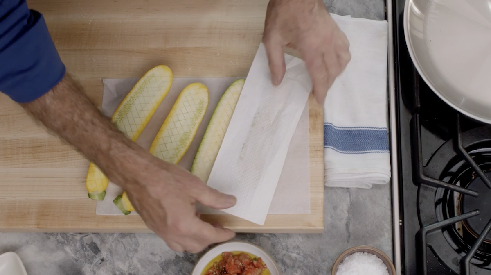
**Which object is physically larger, the yellow squash half at <132, 118> or the white paper towel at <216, 86>? Return JSON.**
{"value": "white paper towel"}

**What's the depth of the yellow squash half at <132, 118> in this frame? Give it in cm. Return JSON.**
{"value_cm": 79.6}

**If you measured the folded white towel at <359, 110> with a tape, what would you get along its longest side? Give it in cm. Return JSON.**
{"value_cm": 24.1}

**Teleop here, how wide is the yellow squash half at <132, 118> so I can set the jaws? Give it in cm. Return JSON.**
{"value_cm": 4.9}

**Before I do anything, I need to know how wide the folded white towel at <359, 110> is. Give it in cm. Return JSON.**
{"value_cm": 9.2}

**Tell me the distance from the camera to the folded white towel at <359, 110>. Give it in cm. Return JSON.**
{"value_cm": 79.9}

